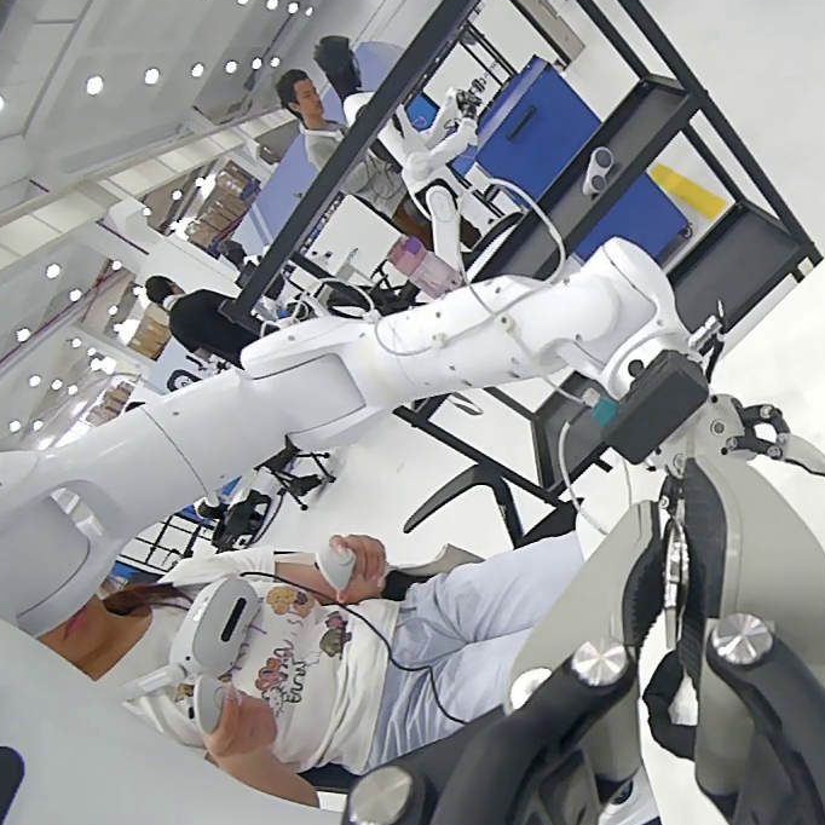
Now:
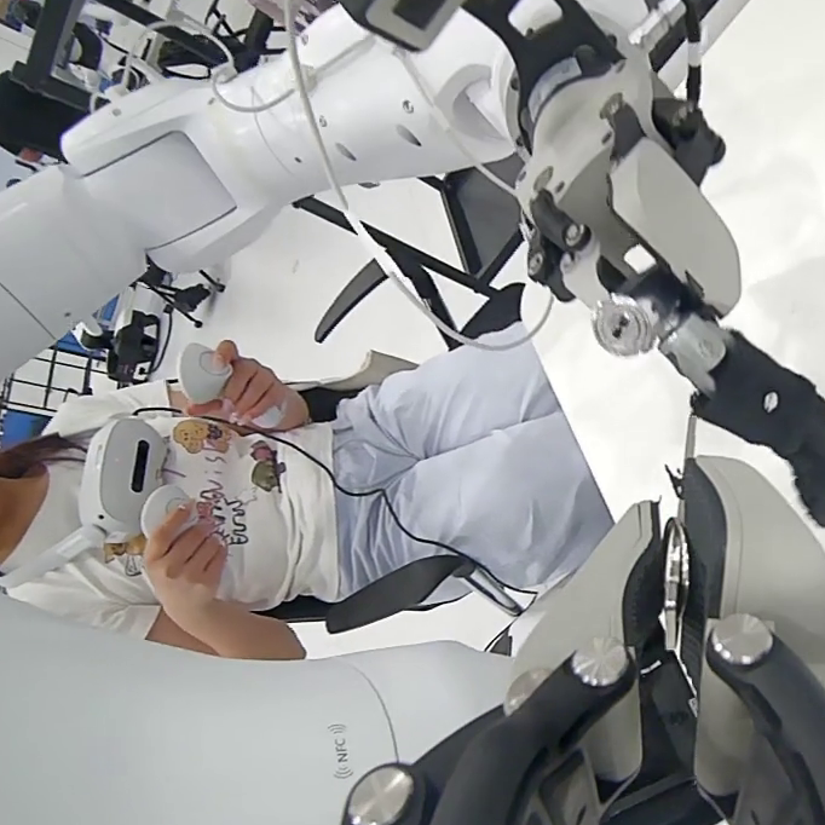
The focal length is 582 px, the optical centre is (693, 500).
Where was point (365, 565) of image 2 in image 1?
[398, 738]
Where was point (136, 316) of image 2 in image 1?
[252, 494]
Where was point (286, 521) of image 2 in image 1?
[338, 687]
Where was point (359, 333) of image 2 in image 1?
[441, 528]
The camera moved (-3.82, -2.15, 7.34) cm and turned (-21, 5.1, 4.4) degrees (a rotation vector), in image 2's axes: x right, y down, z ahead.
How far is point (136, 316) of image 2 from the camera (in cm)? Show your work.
Match in image 1: (252, 494)
Lens distortion: too large to triangulate
Depth by eye ≈ 341.4 cm
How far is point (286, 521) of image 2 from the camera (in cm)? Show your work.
Match in image 1: (338, 687)
Lens distortion: too large to triangulate
Depth by eye ≈ 77.7 cm
